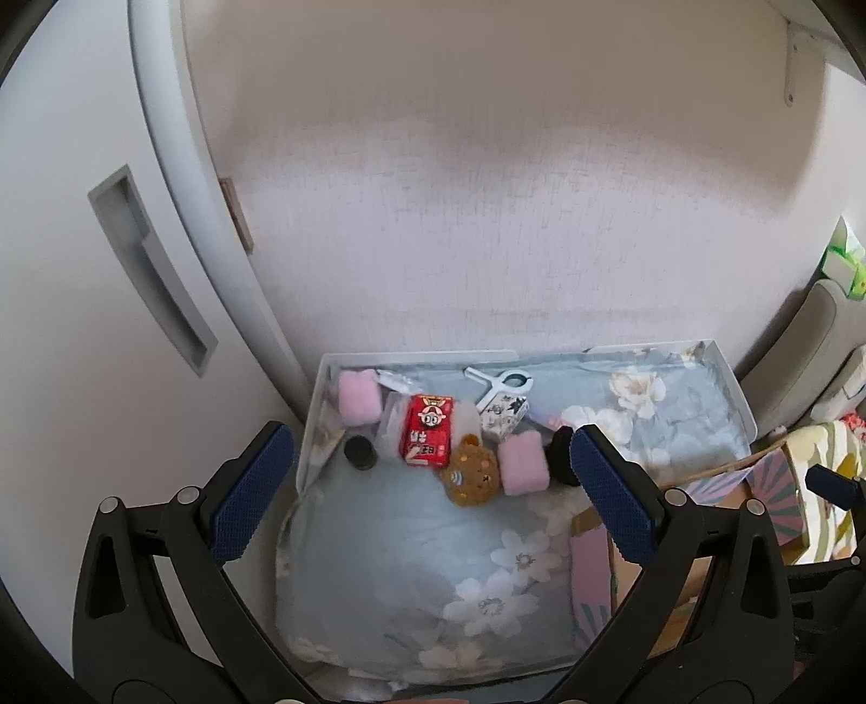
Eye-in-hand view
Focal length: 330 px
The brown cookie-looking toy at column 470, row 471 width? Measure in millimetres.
74 millimetres
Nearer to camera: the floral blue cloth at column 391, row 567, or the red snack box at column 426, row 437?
The floral blue cloth
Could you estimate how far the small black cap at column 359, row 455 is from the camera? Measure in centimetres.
38.4 centimetres
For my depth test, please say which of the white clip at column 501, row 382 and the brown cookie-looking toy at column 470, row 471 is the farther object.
The white clip
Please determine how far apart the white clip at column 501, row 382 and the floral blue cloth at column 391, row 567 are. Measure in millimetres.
282 millimetres
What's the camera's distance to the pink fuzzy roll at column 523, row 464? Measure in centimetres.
36.5 centimetres
